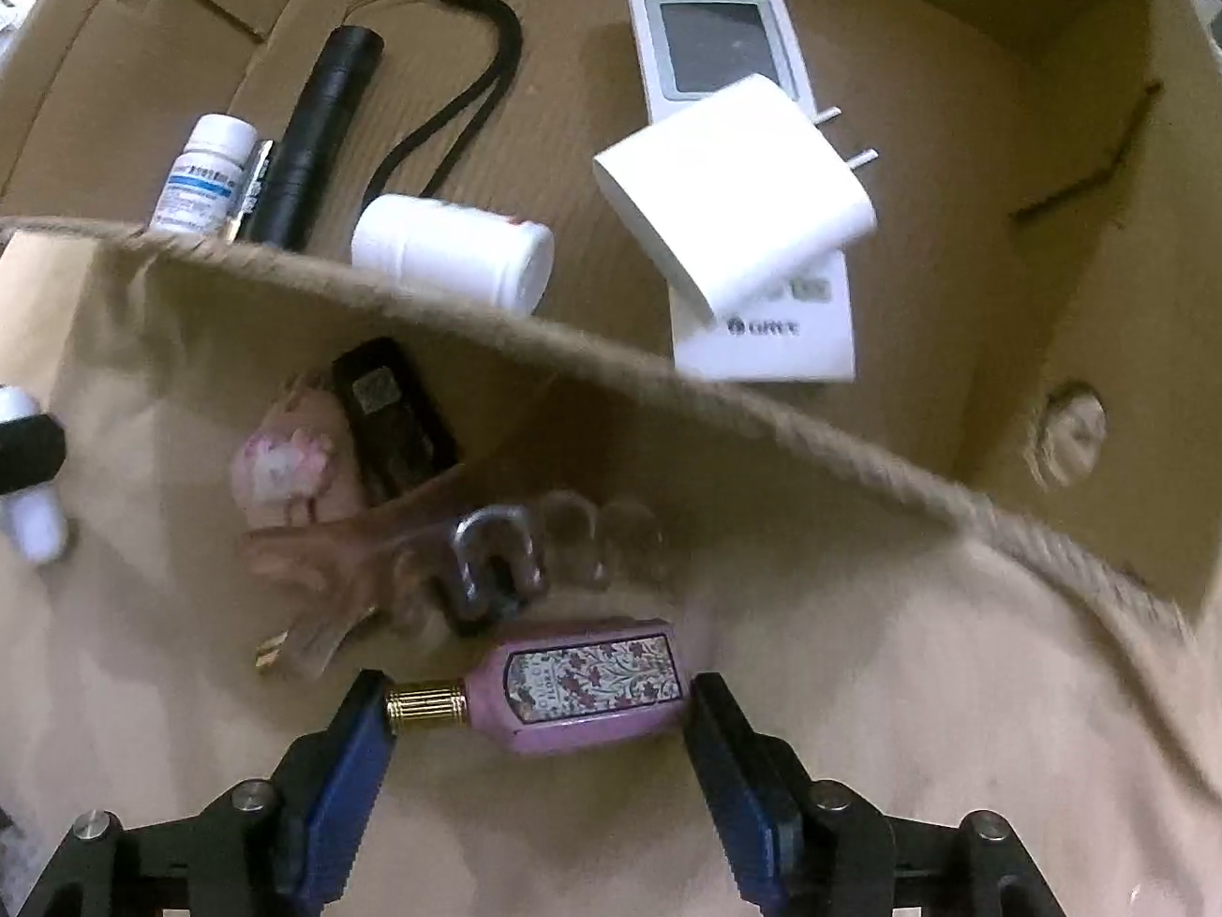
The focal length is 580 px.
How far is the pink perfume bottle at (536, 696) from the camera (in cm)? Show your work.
True span ≈ 2.4 cm
Endpoints: (531, 634), (541, 753)
Span in pixels = √((541 - 531)² + (753 - 634)²) = 119 px
Depth = focal length × true span / span in pixels = 580 × 2.4 / 119 = 11.7 cm
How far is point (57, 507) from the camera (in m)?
0.150
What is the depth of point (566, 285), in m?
0.143
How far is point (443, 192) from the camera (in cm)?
14.6
